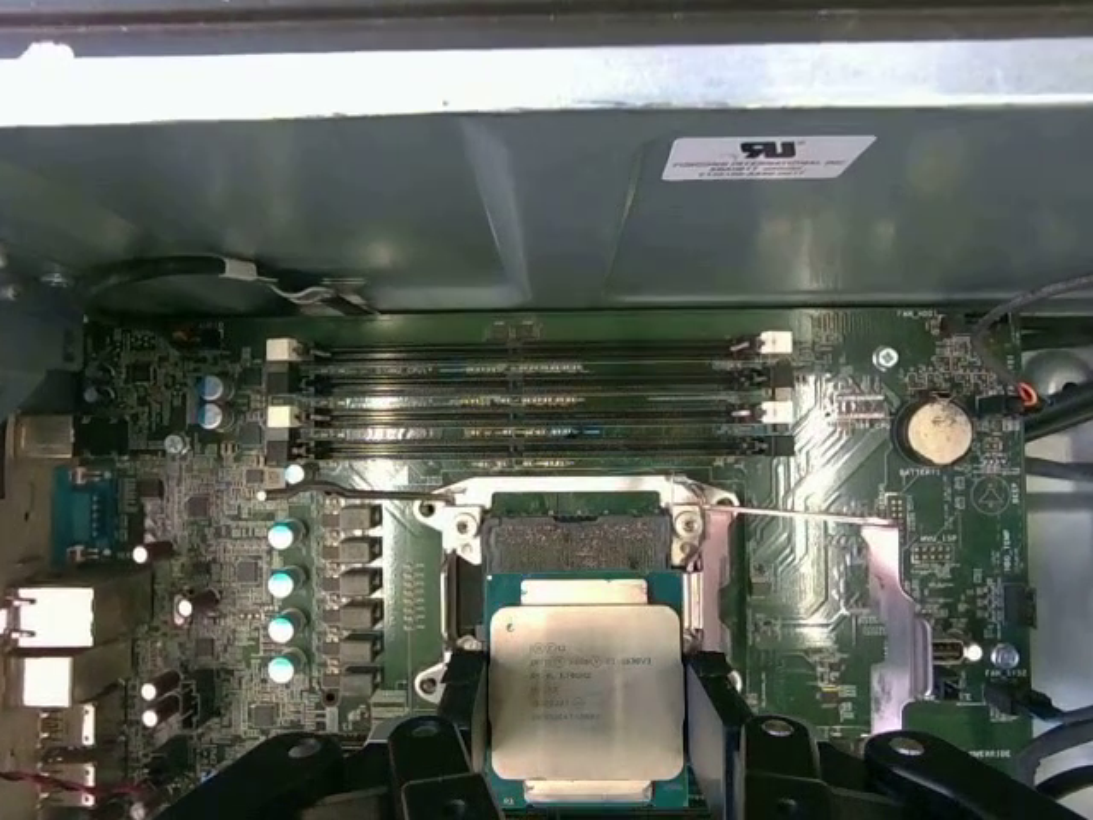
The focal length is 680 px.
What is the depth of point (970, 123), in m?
0.09
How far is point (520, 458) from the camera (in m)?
0.21
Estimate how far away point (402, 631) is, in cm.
21.4
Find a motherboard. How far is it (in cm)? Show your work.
Location: (820, 598)
Edge pixels: (55, 569), (1025, 551)
Apparent size = sqrt((1025 - 55)**2 + (569 - 551)**2) = 970 px
Physical size ~ 30.3 cm
Depth = focal length * physical size / apparent size = 680 * 30.3 / 970 = 21.2 cm
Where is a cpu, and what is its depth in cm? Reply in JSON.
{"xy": [591, 701], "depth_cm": 15.0}
